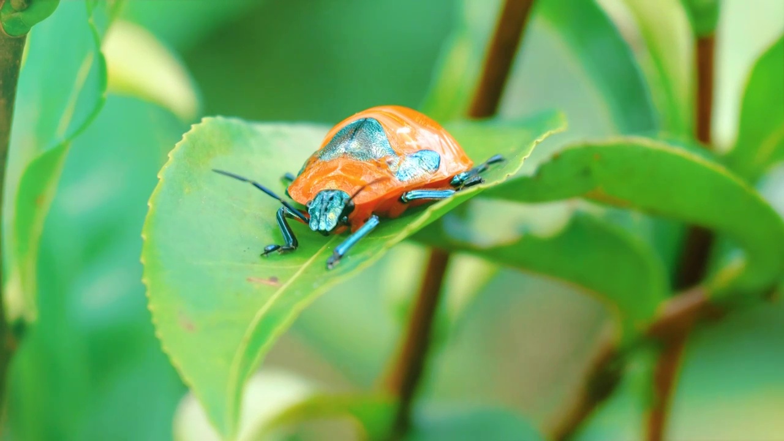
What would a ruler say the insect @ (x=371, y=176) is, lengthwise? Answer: 1.9cm
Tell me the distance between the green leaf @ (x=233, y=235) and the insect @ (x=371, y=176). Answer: 1.7cm
